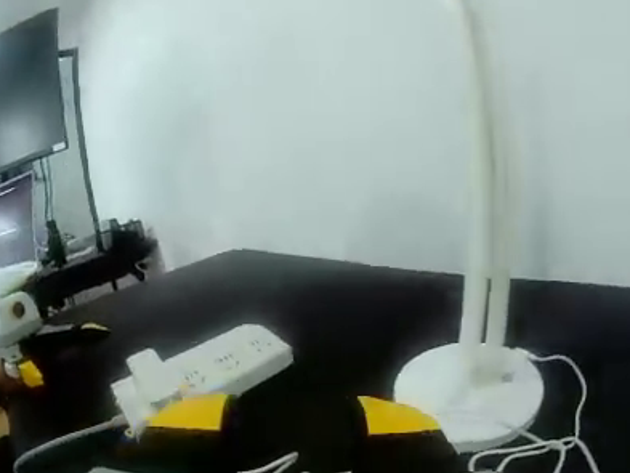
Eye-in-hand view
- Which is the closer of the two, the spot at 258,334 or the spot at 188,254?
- The spot at 258,334
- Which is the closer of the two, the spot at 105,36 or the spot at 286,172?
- The spot at 286,172
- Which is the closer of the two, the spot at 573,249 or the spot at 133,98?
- The spot at 573,249
